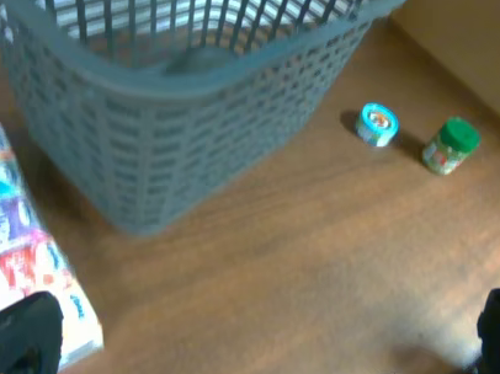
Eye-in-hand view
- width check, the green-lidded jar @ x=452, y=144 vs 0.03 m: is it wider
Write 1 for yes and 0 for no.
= 1
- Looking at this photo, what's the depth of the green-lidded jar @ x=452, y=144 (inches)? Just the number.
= 26.8
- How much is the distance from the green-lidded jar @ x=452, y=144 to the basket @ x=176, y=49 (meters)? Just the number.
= 0.487
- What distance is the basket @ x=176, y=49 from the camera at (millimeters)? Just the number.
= 649
